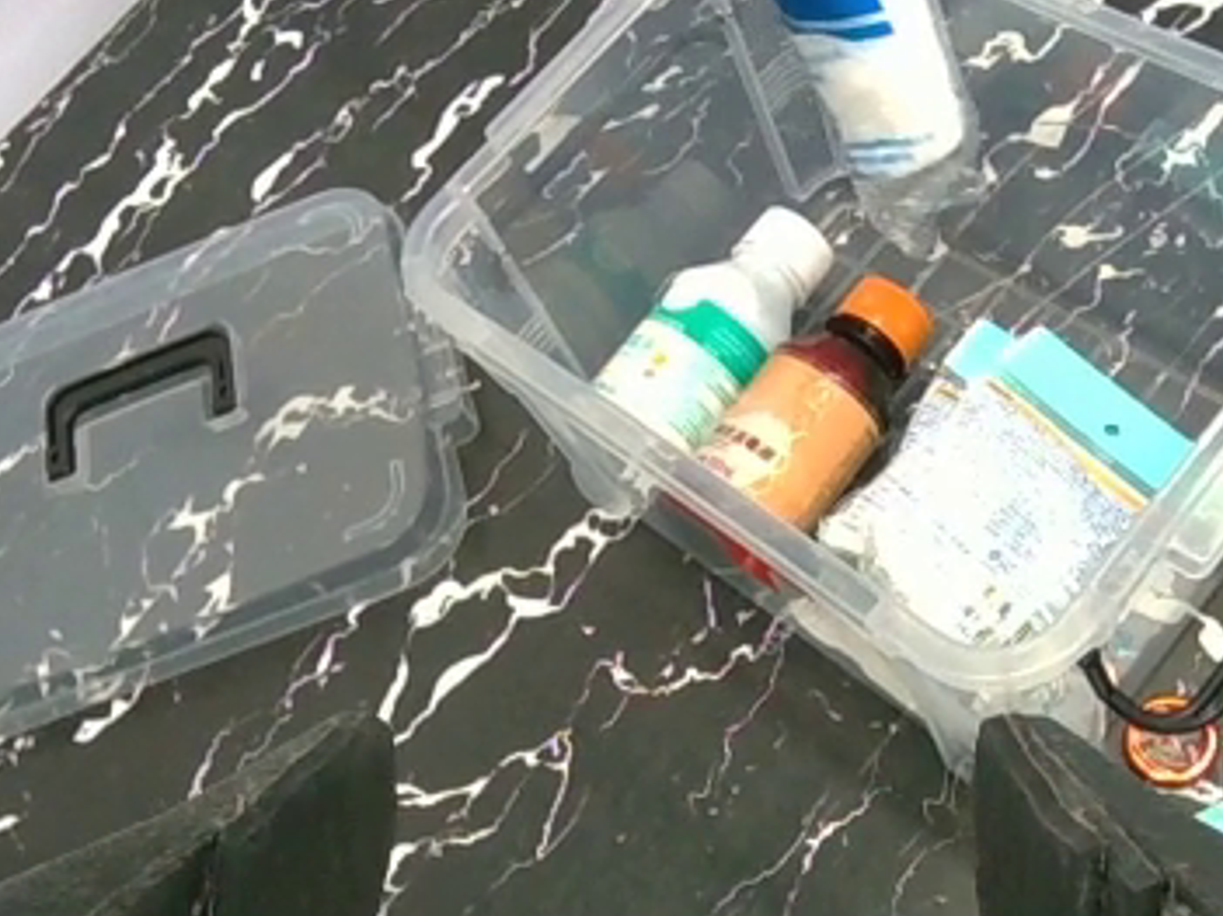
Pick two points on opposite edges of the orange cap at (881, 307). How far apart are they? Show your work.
Actual span: about 2.8 cm
Edges: (855, 289), (929, 340)
Apparent span = sqrt((929 - 855)^2 + (340 - 289)^2) = 90 px
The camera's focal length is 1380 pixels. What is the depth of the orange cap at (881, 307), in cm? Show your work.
Depth = focal length * actual span / apparent span = 1380 * 2.8 / 90 = 42.9 cm
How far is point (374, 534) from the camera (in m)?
0.45
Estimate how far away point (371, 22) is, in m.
0.59
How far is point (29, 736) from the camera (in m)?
0.48
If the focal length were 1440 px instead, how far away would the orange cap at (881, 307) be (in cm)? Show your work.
Depth = focal length * actual span / apparent span = 1440 * 2.8 / 90 = 44.8 cm
